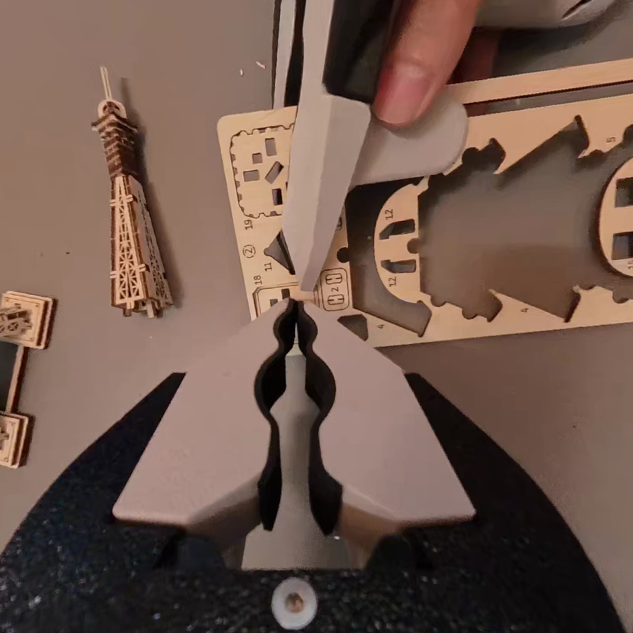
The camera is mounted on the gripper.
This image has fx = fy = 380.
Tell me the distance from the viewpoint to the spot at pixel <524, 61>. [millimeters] 171
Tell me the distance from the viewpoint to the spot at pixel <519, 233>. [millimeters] 164
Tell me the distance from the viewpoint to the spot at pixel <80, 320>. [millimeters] 179
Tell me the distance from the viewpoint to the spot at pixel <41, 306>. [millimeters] 175
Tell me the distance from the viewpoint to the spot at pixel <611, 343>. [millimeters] 155
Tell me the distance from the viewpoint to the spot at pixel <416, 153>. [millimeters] 133
